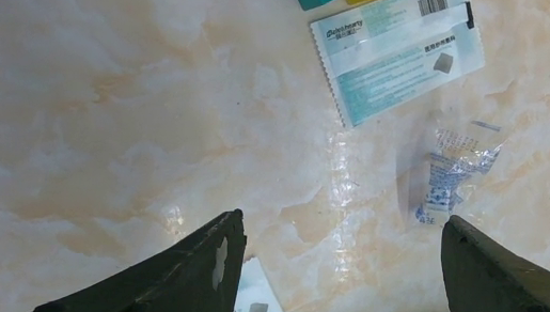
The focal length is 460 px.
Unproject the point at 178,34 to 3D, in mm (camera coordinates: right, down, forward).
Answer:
(-44, -57, 225)

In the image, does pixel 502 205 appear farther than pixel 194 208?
Yes

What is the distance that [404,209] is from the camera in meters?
0.277

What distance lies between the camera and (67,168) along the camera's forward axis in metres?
0.221

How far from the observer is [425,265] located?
289 mm

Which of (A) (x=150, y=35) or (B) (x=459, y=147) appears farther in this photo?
(B) (x=459, y=147)

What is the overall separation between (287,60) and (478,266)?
0.537 feet

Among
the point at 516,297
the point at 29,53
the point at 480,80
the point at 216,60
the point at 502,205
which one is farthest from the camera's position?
the point at 502,205

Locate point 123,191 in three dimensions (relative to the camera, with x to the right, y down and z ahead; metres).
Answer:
(-0.071, 0.017, 0.230)

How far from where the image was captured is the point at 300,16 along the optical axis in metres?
0.240

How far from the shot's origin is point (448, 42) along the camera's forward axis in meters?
0.264

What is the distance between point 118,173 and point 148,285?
0.481 feet

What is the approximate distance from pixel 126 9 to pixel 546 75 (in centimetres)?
26.2

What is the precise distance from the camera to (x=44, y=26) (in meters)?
0.210

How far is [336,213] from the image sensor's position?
26.4 cm

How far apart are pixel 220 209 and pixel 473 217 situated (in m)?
0.169

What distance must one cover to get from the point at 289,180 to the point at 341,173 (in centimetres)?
3.1

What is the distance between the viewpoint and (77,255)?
8.99 inches

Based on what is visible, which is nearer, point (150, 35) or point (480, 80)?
point (150, 35)

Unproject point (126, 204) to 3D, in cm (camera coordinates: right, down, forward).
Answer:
(-7.0, 2.3, 23.1)

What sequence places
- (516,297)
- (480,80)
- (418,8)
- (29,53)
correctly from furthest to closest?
(480,80)
(418,8)
(29,53)
(516,297)

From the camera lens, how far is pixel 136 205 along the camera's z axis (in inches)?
9.14

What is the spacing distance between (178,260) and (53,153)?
13.9 cm
